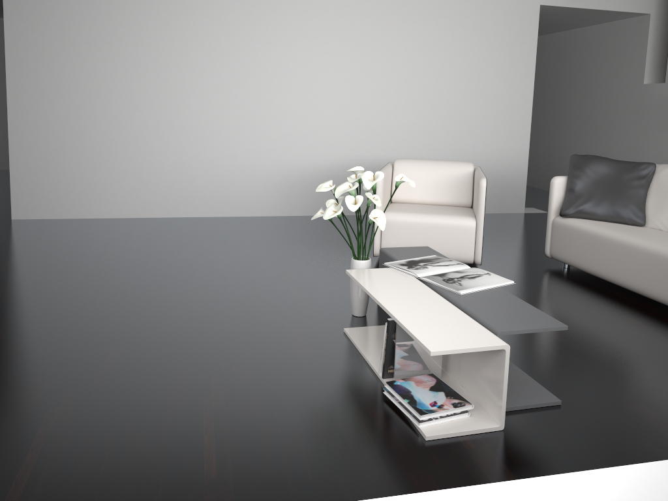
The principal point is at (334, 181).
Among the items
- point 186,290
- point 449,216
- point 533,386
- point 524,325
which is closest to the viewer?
point 524,325

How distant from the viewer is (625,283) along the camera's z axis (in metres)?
3.48

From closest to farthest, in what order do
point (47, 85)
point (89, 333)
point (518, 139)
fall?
point (89, 333) → point (47, 85) → point (518, 139)

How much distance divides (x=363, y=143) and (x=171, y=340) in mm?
3577

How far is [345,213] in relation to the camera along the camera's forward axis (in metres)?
5.95

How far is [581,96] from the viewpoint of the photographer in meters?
7.63

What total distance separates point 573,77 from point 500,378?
6713mm

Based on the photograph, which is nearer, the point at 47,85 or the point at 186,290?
the point at 186,290

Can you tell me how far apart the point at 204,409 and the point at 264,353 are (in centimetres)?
52

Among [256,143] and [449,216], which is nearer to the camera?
[449,216]

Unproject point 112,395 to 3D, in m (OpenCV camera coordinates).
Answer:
(-0.83, 0.81, 2.16)

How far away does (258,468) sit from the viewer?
1755 millimetres

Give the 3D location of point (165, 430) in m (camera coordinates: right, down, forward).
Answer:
(-0.57, 0.84, 1.94)

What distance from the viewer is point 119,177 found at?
17.7 feet

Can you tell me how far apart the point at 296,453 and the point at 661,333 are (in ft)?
6.98

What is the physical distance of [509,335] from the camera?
9.41 feet

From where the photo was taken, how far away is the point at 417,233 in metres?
4.00

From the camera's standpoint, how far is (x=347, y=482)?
5.59 feet

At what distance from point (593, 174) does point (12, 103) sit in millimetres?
4849

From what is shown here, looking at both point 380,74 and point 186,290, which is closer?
point 186,290

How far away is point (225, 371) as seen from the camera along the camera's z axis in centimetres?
239

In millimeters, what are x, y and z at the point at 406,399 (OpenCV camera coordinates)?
(266, 798, 2102)

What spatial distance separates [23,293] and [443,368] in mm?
2381
